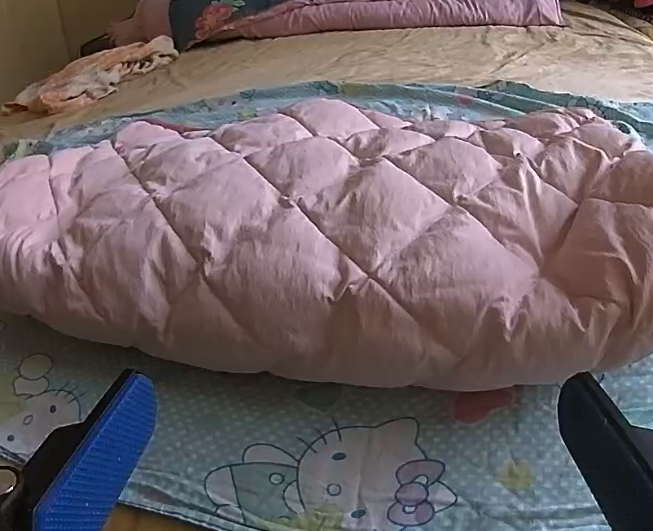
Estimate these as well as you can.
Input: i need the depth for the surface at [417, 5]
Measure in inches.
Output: 51.2 inches
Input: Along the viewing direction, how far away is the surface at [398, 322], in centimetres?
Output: 25.4 centimetres
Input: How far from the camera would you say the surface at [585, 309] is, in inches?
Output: 9.1 inches
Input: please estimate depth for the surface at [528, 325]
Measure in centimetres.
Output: 23.7 centimetres
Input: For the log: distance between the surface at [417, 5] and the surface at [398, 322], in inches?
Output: 52.3 inches
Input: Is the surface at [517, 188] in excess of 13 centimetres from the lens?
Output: yep
